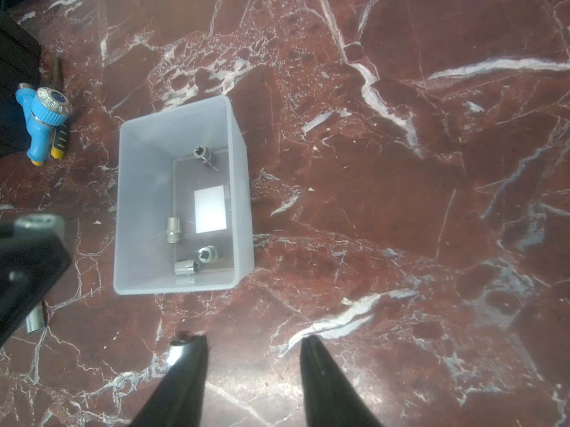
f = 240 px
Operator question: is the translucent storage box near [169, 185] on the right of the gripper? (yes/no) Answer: No
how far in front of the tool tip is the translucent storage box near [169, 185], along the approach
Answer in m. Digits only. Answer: 0.198
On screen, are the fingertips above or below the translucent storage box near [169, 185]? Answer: Below
